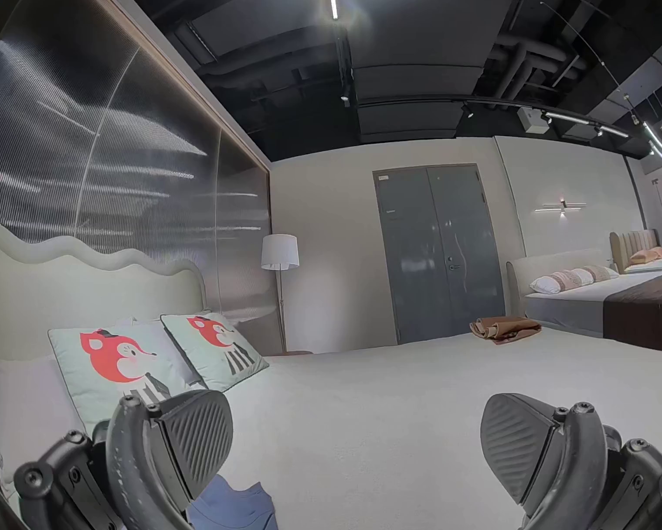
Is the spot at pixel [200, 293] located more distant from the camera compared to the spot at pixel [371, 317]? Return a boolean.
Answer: False
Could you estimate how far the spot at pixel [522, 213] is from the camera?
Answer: 2.61 m
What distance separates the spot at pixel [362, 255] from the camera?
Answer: 2.95 m
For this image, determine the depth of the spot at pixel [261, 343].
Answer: 2.37 m
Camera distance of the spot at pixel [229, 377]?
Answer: 0.88 m
